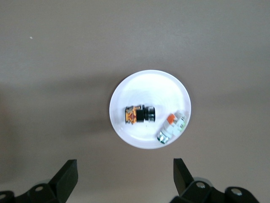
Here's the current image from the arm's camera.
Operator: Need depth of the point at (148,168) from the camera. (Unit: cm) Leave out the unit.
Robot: 42.6
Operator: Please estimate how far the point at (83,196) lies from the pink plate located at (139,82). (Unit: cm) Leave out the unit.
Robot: 34.2
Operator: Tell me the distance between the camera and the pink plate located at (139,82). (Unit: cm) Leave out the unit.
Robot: 36.8
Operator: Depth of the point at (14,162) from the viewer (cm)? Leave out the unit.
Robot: 40.7
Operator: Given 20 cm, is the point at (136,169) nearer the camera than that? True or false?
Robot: false
